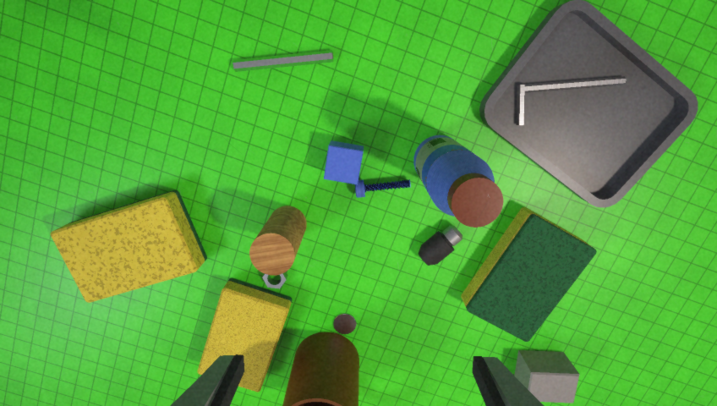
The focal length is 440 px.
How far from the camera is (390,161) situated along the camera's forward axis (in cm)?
38.9

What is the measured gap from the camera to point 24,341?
0.44 m

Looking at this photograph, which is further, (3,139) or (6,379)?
(6,379)

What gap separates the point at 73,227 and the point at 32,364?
0.18 metres

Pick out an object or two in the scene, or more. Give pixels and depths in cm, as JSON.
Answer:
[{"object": "cube", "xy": [343, 162], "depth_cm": 36.1}, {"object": "bolt", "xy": [382, 186], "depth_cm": 38.4}, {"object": "plug", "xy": [440, 245], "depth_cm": 38.7}, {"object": "nut", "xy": [275, 282], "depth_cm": 41.6}, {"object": "mug", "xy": [324, 372], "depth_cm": 37.6}, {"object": "cylinder", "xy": [278, 241], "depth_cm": 33.2}]

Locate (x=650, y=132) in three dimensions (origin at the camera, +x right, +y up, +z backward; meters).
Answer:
(0.249, 0.060, -0.376)

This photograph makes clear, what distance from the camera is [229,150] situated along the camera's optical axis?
38.8cm

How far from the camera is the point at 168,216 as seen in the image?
0.37 meters

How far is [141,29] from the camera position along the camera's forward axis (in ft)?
1.18

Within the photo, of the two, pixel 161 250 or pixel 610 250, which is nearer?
pixel 161 250

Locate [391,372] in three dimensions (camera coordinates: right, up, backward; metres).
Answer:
(0.034, -0.173, -0.449)

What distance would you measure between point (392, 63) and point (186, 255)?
24.2 cm

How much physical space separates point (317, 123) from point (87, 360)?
13.34 inches

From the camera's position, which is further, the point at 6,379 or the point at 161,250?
the point at 6,379

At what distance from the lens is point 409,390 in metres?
0.45

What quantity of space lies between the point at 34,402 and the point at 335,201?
38.8cm

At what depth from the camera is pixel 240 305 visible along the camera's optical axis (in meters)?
0.40

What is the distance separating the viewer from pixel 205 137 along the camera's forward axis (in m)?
0.39
